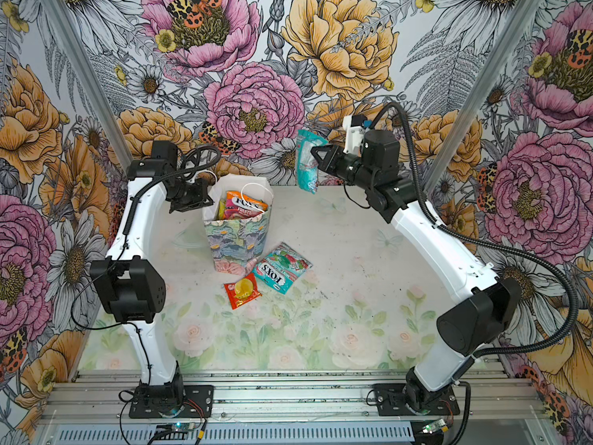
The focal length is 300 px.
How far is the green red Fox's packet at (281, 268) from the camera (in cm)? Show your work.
Opposite edges: (265, 284), (297, 252)
Physical size ≈ 14.9 cm
Size in the image = √((297 - 265)² + (284 - 252)²) = 45 px
Depth = focal length × physical size / size in the image = 300 × 14.9 / 45 = 99.3 cm
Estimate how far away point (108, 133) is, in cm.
103.3
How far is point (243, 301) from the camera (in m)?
0.917
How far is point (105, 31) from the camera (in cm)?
82.9
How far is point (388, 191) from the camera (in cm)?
56.1
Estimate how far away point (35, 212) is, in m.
0.720
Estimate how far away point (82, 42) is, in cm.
84.6
